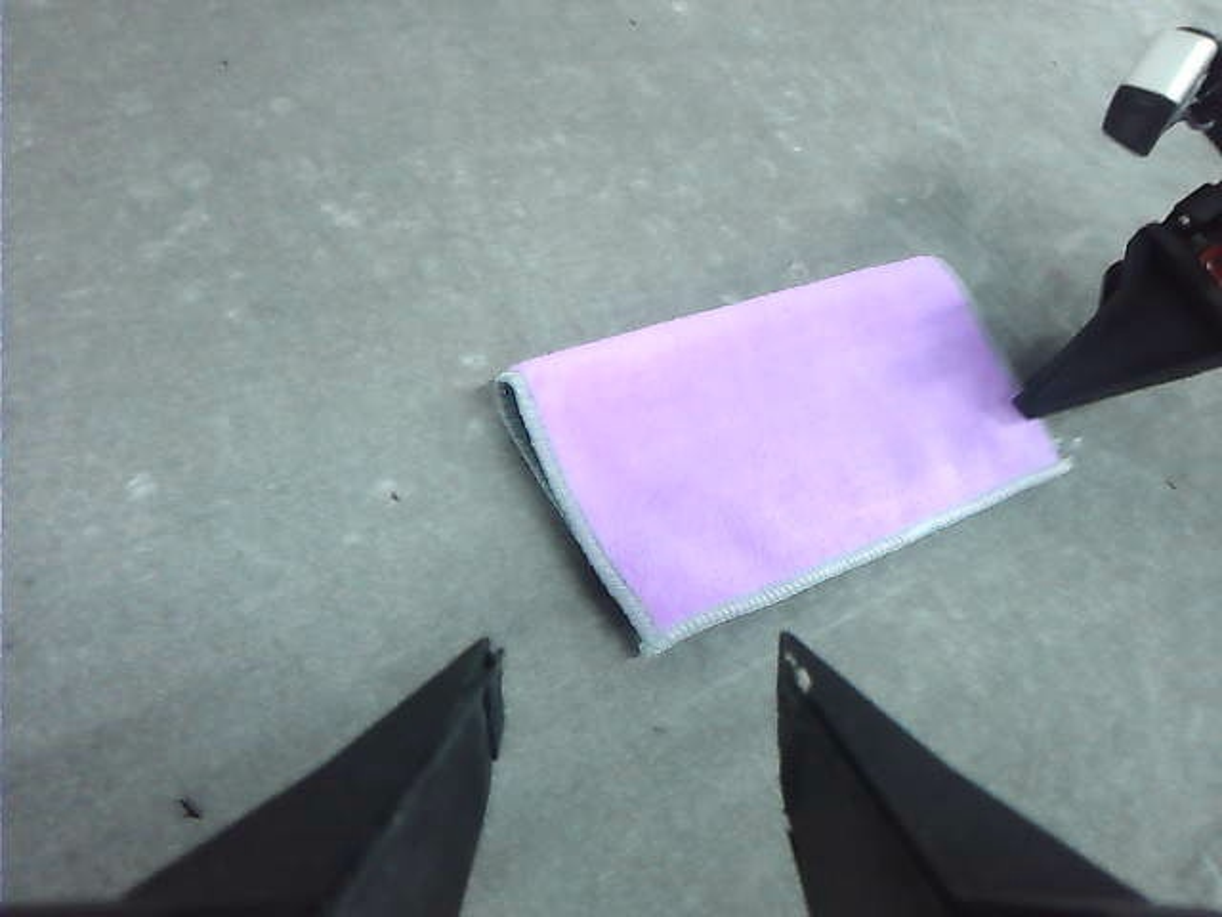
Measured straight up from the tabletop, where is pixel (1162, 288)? Roughly 77 millimeters.
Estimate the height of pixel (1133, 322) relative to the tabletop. Roughly 63 millimeters.
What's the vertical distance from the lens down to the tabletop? Roughly 283 millimeters.
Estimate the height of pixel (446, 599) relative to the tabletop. Roughly 0 millimeters.
